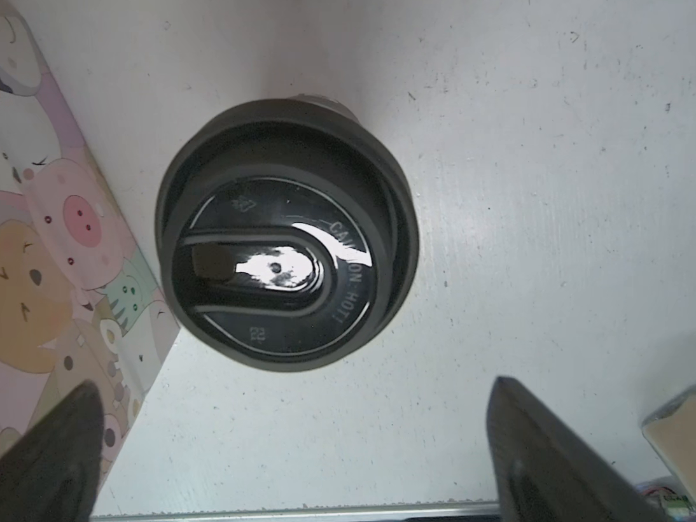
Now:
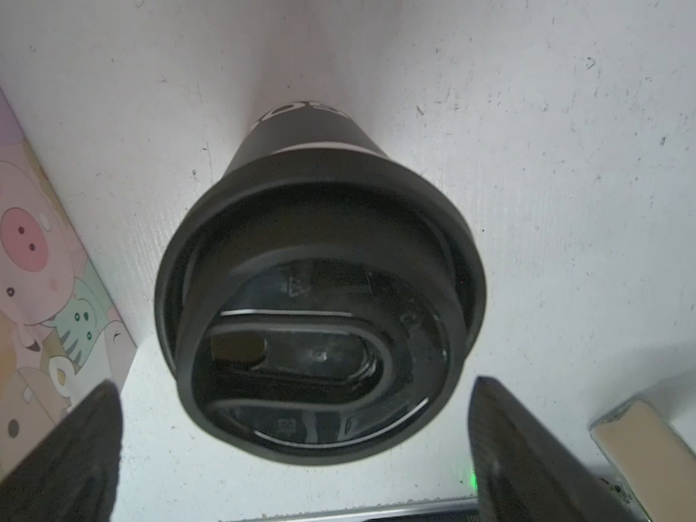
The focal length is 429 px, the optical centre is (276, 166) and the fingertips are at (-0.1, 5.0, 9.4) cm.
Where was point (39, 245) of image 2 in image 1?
[94, 227]
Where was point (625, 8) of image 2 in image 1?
out of view
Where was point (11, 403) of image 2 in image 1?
[67, 343]
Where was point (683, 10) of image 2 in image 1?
out of view
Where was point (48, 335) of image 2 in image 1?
[100, 300]
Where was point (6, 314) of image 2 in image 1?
[67, 277]
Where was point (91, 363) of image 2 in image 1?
[137, 331]
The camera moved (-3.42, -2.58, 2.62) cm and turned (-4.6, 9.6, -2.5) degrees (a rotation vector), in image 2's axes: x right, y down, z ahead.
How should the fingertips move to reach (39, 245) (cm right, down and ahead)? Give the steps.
Match in image 1: (94, 227)
Lens distortion: small
Corrected for the turn = (94, 227) rotated by (4.6, -9.6, 2.5) degrees = (2, 186)
Parallax in y = 186 − 245 = -59 px
Pixels from centre = 186 − 166 = 20 px
Depth = (focal length × move down − pixels from centre × move ahead) / parallax = (429 × (-2.58) − 20 × 2.62) / (-59) = (-1106.82 − 52.4) / (-59) = -1159.22 / (-59) = 19.6 cm
Right of the camera ≈ -10.9 cm
Down from the camera ≈ 3.4 cm
From the fingertips = (right, down, depth) − fingertips = (-10.9, 3.4, 19.6) − (-0.1, 5.0, 9.4) = (-10.8, -1.6, 10.2) cm
Would the fingertips close on that exact spot? no
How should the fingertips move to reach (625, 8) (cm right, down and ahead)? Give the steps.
Match in image 1: out of view, so can't triangulate
Depth ≈ 19.1 cm
Right of the camera ≈ 15.5 cm
Down from the camera ≈ -6.7 cm
From the fingertips = (right, down, depth) − fingertips = (15.5, -6.7, 19.1) − (-0.1, 5.0, 9.4) = (15.6, -11.7, 9.7) cm
Would the fingertips close on that exact spot? no
